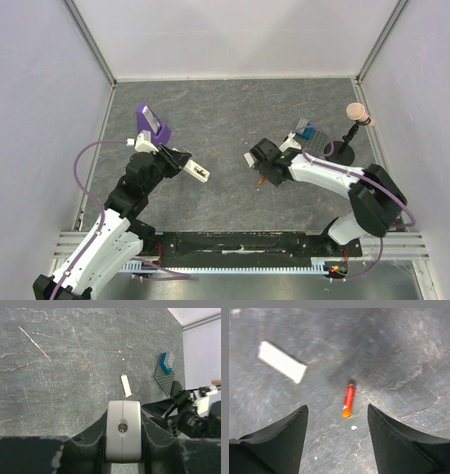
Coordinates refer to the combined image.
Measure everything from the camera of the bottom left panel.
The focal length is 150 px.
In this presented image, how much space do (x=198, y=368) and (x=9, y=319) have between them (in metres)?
0.838

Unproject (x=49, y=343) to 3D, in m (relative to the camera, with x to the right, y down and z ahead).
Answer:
(-0.114, -0.090, 0.292)

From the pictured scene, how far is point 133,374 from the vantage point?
0.460 meters

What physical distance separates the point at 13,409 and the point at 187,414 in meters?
0.342

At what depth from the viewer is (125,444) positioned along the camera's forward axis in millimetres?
86

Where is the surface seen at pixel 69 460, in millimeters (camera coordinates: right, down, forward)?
(-9, 16, 35)

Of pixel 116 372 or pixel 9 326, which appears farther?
pixel 116 372

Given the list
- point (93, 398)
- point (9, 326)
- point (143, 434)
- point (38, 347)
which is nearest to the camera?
point (143, 434)

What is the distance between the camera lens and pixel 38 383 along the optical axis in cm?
27.2

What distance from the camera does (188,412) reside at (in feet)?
1.105

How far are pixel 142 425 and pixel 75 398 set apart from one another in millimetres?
241

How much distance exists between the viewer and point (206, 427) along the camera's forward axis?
0.285 metres

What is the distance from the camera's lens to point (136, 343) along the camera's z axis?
1.585 ft

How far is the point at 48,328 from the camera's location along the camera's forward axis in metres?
0.294

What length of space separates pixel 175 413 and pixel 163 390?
23.8 centimetres

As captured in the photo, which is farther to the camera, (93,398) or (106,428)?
(93,398)

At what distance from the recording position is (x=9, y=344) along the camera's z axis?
0.250 m
